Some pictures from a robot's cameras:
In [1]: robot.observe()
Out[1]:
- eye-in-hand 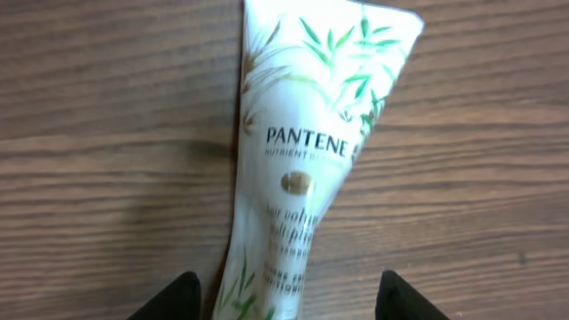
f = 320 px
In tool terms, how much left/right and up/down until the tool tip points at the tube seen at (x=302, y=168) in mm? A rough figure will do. 8 millimeters to the right / 24 millimeters up
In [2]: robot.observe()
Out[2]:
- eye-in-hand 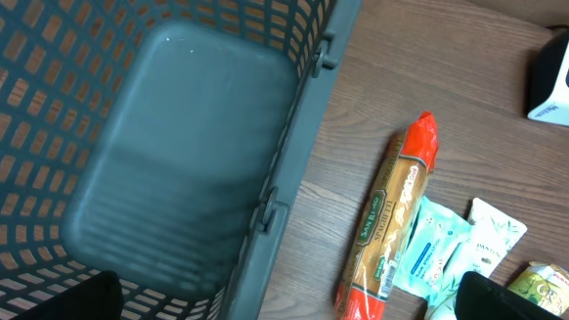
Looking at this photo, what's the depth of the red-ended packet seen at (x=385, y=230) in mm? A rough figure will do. 402 millimeters
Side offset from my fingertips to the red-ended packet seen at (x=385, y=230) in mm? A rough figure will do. 129 millimeters to the right
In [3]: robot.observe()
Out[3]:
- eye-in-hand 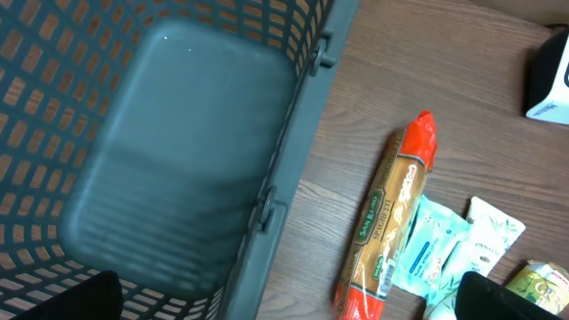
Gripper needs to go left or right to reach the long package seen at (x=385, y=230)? right
